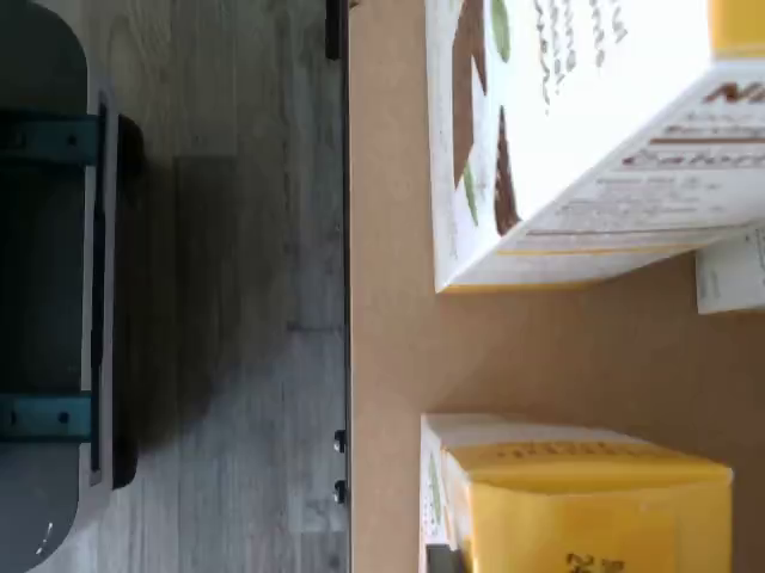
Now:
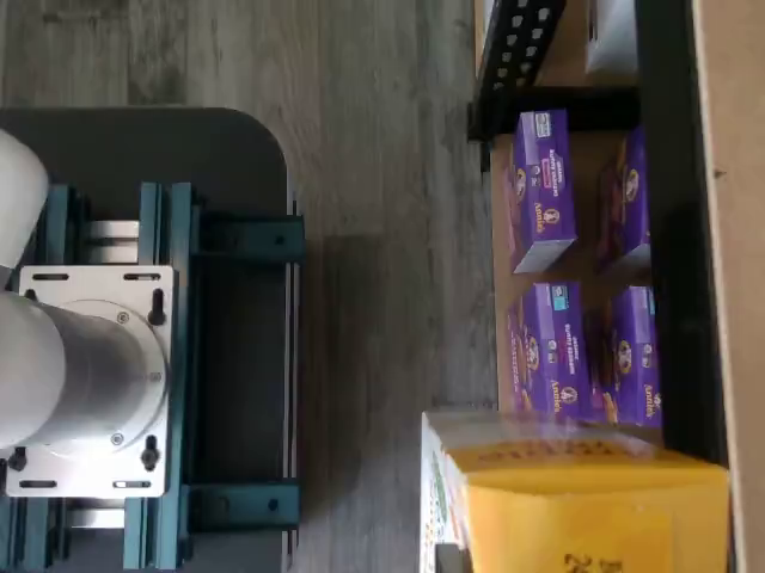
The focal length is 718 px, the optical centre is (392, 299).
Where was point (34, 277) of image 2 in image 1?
out of view
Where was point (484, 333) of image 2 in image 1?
[341, 259]
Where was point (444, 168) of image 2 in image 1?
[302, 88]
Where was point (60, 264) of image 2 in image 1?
out of view
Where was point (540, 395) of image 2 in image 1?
hidden
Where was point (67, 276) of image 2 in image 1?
out of view
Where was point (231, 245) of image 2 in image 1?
[18, 144]
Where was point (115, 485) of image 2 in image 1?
out of view
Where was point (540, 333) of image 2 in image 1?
hidden
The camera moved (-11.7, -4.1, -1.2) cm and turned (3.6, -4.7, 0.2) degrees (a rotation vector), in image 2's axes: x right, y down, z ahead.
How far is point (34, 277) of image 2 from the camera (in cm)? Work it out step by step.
In image 1: out of view, so can't triangulate
Depth ≈ 61.0 cm
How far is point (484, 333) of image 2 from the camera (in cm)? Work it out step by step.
In image 1: (341, 259)
Lens distortion: small
Without the rotation = (341, 259) rotated by (-3.6, 4.7, -0.2) degrees = (400, 304)
Shift in x = 400 - 484 = -84 px
Pixels from centre = 400 - 392 = 8 px
Depth = (focal length · move right - pixels from centre · move ahead) / shift = (718 · (-11.7) - 8 · (-1.2)) / (-84) = (-8400.6 - (-9.6)) / (-84) = -8391 / (-84) = 99.9 cm
